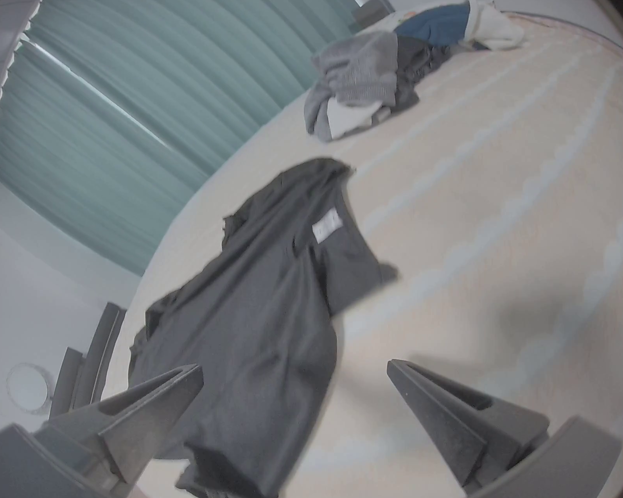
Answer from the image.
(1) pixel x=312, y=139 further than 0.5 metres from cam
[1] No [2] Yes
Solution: 1
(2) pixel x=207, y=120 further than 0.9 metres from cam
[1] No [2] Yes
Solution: 2
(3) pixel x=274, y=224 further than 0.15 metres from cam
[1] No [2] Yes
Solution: 2
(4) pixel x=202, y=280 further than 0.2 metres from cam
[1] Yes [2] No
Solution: 1
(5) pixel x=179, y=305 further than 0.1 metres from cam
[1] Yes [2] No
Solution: 1
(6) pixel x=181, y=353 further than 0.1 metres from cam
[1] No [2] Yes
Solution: 2
